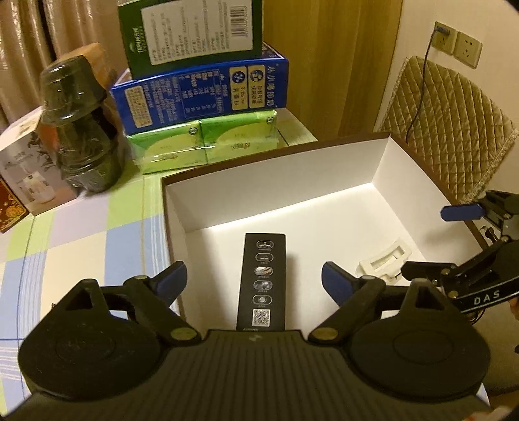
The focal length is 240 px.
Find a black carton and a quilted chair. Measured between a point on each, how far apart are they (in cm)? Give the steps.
Black carton: pixel (262, 278), depth: about 22.3 cm
Quilted chair: pixel (447, 129), depth: about 49.6 cm
Gap in the image plane: about 60.7 cm
Depth gap = 49.6 - 22.3 = 27.3 cm
Distance = sqrt(gap in the image plane^2 + depth gap^2) = sqrt(60.7^2 + 27.3^2) = 66.6 cm
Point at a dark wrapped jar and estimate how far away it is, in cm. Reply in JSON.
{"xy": [81, 129], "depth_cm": 30.4}
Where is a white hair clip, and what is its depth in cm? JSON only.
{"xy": [384, 259], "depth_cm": 28.6}
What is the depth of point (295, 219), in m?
0.360
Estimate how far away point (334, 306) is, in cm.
27.6
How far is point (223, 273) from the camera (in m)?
0.309
